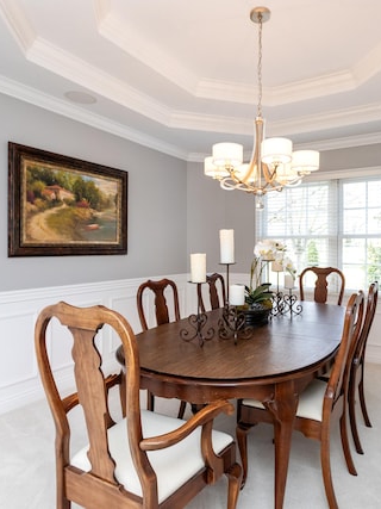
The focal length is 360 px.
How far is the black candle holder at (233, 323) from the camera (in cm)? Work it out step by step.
Endpoints: (235, 305), (235, 344)
Real span ≈ 23.5 cm
Apparent span = 344 − 305 = 39 px
Depth = focal length × real span / apparent span = 360 × 23.5 / 39 = 216.9 cm
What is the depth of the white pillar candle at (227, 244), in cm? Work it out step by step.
Endpoints: (226, 228), (227, 264)
Real span ≈ 20.5 cm
Apparent span = √((227 − 226)² + (264 − 228)²) = 36 px
Depth = focal length × real span / apparent span = 360 × 20.5 / 36 = 205.0 cm
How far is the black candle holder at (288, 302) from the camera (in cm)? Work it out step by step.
Endpoints: (272, 304), (302, 304)
Real span ≈ 23.9 cm
Apparent span = 302 − 272 = 30 px
Depth = focal length × real span / apparent span = 360 × 23.9 / 30 = 286.8 cm
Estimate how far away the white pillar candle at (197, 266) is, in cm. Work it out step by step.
Endpoints: (198, 253), (198, 283)
Real span ≈ 16.9 cm
Apparent span = 283 − 253 = 30 px
Depth = focal length × real span / apparent span = 360 × 16.9 / 30 = 202.8 cm
